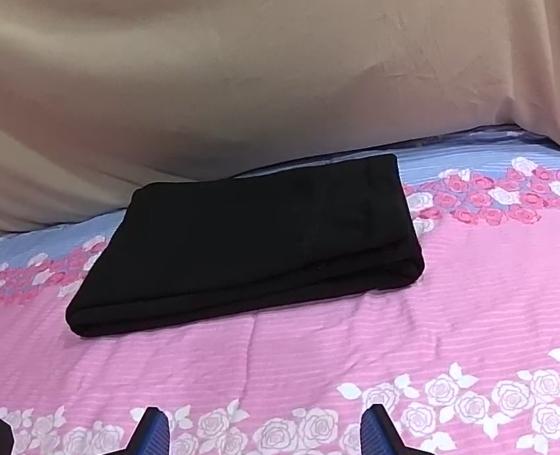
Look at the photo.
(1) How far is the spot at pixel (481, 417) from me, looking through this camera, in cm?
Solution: Looks like 19.7 cm.
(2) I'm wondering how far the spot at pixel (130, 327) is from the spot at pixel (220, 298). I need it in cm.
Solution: Just about 8.6 cm.
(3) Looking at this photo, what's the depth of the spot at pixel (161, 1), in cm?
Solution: It's 37.6 cm away.
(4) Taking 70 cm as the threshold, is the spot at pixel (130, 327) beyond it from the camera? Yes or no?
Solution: No.
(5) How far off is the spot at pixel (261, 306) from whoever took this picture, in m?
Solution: Close to 0.323 m.
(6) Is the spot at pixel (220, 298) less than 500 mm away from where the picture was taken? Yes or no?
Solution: Yes.
